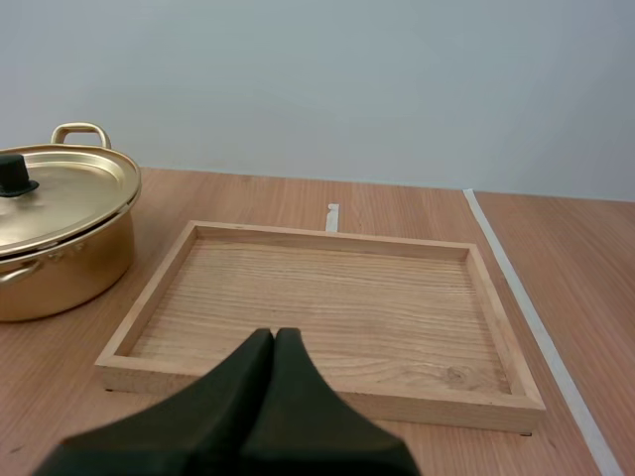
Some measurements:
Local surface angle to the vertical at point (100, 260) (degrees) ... 14°
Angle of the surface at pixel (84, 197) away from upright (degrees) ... 80°
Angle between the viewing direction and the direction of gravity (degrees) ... 55°
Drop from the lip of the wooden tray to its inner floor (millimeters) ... 16 millimeters
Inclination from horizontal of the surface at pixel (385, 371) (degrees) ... 1°
